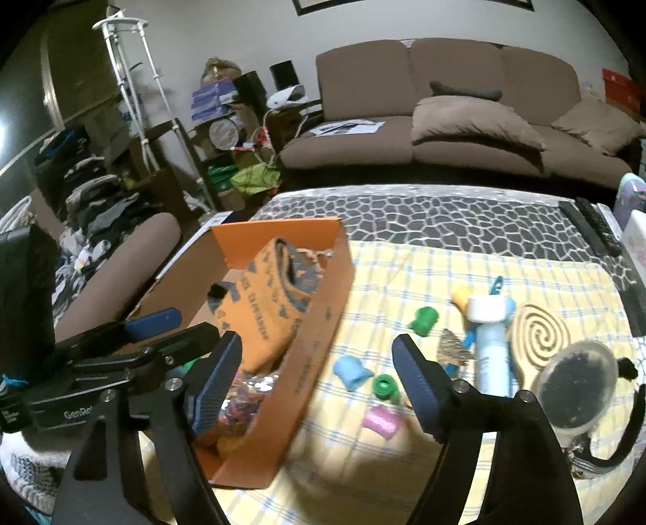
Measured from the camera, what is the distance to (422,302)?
281mm

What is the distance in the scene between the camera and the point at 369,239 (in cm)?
39.9

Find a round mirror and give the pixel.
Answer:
(577, 388)

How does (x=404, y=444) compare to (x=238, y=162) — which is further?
(x=238, y=162)

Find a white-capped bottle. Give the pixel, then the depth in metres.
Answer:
(491, 351), 0.182 metres

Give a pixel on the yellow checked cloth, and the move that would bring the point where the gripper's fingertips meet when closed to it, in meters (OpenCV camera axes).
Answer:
[404, 275], offset (0.116, -0.027, 0.190)

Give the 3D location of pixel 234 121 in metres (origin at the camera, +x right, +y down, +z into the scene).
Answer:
(-0.532, -0.943, 1.338)

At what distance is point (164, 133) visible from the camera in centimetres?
97.2

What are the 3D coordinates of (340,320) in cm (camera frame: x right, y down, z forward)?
(2.8, 6.3, 29.2)

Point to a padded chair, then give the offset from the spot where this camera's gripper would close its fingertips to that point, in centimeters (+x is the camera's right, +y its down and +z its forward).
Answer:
(121, 275), offset (-64.3, -1.4, 50.4)

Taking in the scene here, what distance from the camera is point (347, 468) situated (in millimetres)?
167

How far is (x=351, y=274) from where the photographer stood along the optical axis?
12.71 inches

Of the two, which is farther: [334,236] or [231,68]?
[231,68]

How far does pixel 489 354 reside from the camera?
182mm

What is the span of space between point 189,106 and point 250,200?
0.97 metres

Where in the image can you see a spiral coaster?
(541, 335)

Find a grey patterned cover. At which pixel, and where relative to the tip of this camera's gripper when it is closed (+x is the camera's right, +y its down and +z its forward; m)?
(444, 218), offset (0.223, -0.124, 0.261)

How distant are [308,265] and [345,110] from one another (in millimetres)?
1401

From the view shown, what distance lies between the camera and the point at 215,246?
397 millimetres

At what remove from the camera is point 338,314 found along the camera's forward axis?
0.28 metres

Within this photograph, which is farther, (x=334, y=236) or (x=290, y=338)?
(x=334, y=236)

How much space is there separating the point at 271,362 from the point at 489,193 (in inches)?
19.93

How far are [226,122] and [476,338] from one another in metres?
1.70
